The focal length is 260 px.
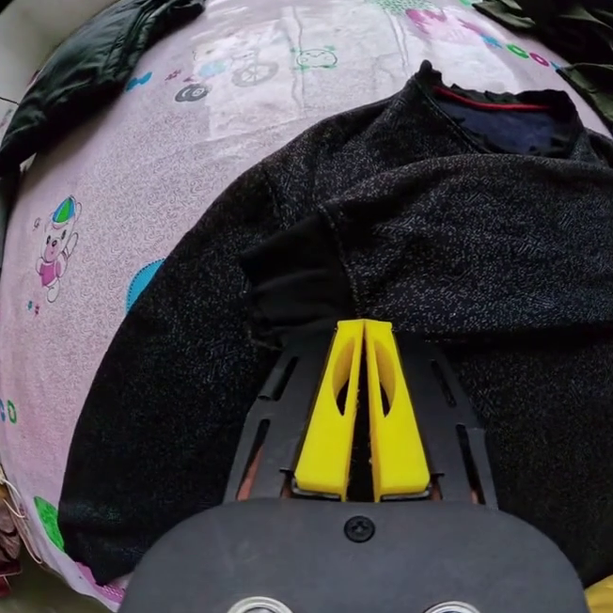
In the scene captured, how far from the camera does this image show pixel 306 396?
8.4 centimetres

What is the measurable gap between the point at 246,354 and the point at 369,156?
18.8 cm

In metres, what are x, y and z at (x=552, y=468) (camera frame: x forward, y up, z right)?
(0.137, -0.143, 0.214)

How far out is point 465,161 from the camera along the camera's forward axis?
0.567ft

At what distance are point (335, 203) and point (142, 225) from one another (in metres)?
0.192

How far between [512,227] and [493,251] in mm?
34

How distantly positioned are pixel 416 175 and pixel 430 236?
0.051m

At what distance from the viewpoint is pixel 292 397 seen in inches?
3.32

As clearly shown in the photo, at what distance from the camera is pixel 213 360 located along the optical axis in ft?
0.652

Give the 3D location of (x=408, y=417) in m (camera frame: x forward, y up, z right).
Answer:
(0.072, -0.034, 0.031)

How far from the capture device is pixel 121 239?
23.9 cm

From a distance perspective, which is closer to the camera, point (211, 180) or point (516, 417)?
point (516, 417)

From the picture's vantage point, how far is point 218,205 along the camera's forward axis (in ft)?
0.676

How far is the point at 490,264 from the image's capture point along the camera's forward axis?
0.165m

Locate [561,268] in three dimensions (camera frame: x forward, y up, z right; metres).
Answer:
(0.155, 0.039, 0.212)

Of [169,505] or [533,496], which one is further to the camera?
[169,505]

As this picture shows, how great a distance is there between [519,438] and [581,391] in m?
0.080

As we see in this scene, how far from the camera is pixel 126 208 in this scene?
244 millimetres

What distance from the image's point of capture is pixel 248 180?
0.199 m

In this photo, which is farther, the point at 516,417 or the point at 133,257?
the point at 133,257

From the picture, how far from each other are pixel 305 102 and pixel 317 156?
9.3 centimetres
